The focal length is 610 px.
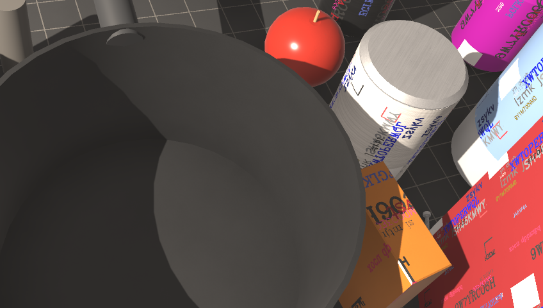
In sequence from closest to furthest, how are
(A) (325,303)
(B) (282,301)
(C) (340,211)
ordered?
(A) (325,303) < (C) (340,211) < (B) (282,301)

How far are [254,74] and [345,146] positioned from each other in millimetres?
75

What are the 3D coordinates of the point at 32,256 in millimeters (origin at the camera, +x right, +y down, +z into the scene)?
(-146, 63, 373)

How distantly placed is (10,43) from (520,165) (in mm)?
330

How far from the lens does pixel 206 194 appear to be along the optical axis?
423mm

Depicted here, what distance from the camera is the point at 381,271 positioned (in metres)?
0.347

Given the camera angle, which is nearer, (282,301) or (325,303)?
(325,303)

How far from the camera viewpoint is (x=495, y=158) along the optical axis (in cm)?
45.1

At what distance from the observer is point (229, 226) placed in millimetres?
414

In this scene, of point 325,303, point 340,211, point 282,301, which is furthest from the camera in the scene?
point 282,301

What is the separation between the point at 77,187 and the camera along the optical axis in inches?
15.94

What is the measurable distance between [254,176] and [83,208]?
0.119m

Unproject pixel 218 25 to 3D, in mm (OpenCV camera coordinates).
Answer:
(-45, -109, 518)

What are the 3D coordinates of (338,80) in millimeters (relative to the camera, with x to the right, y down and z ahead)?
(56, -62, 514)

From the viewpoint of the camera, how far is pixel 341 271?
0.304 metres

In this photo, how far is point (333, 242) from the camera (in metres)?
0.345

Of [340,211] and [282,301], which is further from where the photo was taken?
[282,301]

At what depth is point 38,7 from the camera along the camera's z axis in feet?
1.592

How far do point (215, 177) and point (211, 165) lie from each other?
1.0cm

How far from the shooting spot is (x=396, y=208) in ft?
1.144

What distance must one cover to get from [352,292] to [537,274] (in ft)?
0.404

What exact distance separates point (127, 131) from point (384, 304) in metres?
0.207

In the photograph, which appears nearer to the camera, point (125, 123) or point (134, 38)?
point (134, 38)
